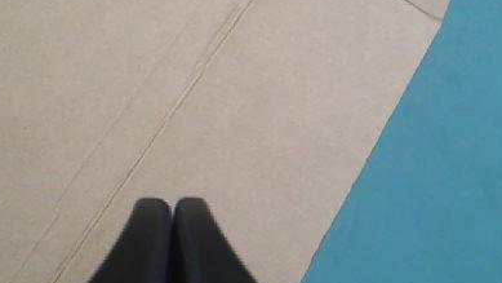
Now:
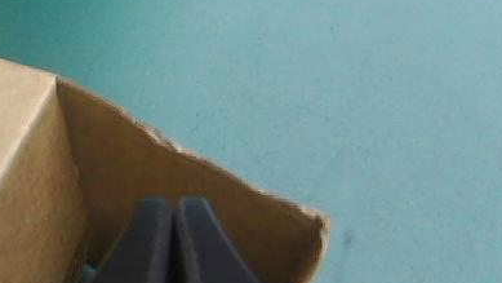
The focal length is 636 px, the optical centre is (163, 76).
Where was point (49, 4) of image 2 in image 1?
out of view
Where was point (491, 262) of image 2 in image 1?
out of view
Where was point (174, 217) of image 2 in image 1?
on the gripper
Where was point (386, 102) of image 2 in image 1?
out of view
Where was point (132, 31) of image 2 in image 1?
out of view
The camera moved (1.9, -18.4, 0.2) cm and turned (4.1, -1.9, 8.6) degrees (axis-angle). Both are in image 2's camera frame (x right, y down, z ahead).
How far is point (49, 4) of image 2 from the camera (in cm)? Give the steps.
In image 1: out of view, so can't triangulate
Depth ≈ 45.0 cm
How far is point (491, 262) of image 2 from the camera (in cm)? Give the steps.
In image 1: out of view, so can't triangulate
Depth ≈ 38.7 cm
